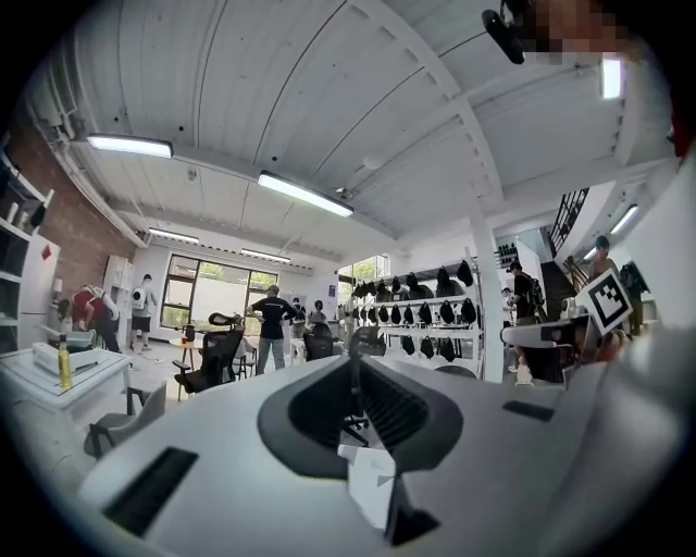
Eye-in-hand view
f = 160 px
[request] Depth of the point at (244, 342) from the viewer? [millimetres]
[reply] Depth: 2060 mm.
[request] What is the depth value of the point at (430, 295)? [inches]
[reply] Somewhere near 82.4 in.
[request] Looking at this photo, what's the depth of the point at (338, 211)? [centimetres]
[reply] About 198.4 cm.
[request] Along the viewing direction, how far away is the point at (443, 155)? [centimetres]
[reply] Depth: 140.6 cm.
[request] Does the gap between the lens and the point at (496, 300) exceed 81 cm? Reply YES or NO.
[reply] YES
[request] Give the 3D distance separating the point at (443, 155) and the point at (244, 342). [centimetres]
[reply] Straight line: 350.3 cm.
